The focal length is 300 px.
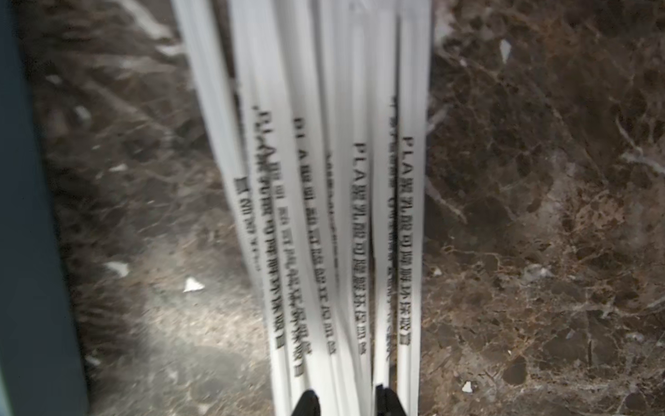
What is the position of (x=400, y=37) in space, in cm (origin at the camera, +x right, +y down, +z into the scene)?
(2.7, -6.2, 12.2)

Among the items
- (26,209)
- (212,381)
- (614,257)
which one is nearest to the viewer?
(26,209)

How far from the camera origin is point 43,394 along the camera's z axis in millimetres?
98

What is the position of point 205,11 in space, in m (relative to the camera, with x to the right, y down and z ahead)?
(-0.045, -0.064, 0.113)

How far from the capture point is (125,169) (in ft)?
0.386

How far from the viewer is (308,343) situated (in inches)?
4.92

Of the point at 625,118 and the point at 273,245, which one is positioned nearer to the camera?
the point at 273,245

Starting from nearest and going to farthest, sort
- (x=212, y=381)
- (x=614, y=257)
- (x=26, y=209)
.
(x=26, y=209) → (x=212, y=381) → (x=614, y=257)

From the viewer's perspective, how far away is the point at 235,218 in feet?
0.408

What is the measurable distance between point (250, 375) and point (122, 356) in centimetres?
5.4

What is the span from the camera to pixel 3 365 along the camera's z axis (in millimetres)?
83

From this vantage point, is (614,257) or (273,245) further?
(614,257)

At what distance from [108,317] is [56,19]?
0.102 meters

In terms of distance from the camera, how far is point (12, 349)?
0.286 ft

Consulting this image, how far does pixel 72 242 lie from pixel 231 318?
0.215 feet

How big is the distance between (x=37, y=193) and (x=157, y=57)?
60 millimetres

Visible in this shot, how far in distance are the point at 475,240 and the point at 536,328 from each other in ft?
0.212

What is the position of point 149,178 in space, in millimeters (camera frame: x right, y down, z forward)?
(-70, -10, 119)

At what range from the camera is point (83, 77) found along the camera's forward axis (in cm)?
11.1

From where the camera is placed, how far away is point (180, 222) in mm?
123

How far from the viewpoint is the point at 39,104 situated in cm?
11.1

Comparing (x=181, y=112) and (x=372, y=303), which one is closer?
(x=181, y=112)

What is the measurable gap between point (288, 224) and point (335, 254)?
2.5 cm
